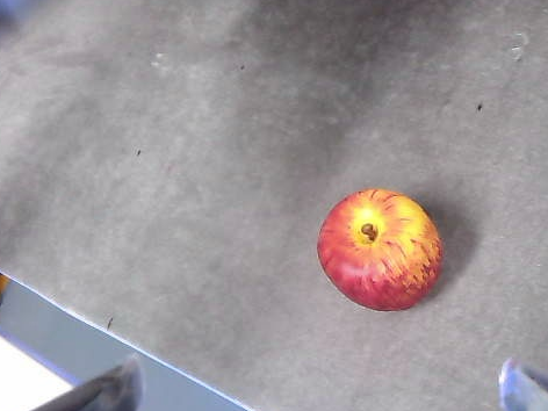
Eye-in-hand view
Width-wise, the apple comes in at 2.6 inches.
